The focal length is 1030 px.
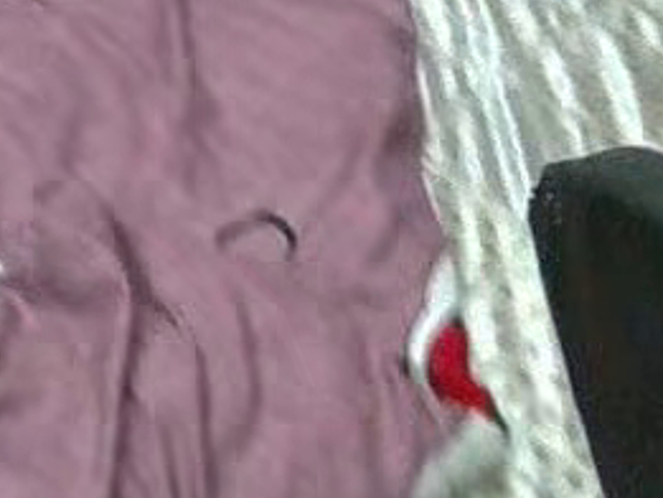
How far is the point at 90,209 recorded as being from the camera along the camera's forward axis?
1.481 ft

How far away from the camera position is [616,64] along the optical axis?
2.212ft

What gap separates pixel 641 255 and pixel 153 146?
48.0 centimetres

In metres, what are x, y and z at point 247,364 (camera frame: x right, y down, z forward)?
(-0.036, 0.047, 0.433)

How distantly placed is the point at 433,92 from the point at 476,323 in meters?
0.17

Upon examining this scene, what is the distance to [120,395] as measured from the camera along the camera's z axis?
40.1 cm

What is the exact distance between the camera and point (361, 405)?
435mm

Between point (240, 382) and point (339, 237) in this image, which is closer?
point (240, 382)

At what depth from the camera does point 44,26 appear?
0.62 m

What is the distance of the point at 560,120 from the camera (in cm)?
63.5

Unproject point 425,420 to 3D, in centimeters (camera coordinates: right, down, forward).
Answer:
(3.5, 6.8, 44.2)

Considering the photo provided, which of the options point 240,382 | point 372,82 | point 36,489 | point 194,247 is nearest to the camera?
point 36,489

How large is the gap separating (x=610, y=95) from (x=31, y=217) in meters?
0.36

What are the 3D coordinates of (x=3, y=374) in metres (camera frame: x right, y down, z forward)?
(-0.131, 0.051, 0.407)

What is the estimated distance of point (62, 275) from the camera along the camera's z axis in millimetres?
431

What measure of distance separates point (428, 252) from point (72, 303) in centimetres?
17.7

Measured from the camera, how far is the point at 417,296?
19.62 inches

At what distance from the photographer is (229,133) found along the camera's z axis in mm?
568

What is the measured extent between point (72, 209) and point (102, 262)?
35 millimetres

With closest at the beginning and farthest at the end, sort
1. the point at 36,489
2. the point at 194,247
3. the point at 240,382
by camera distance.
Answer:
the point at 36,489 < the point at 240,382 < the point at 194,247

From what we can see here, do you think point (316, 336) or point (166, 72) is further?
point (166, 72)

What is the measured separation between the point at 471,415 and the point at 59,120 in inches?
10.63

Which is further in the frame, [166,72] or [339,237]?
[166,72]
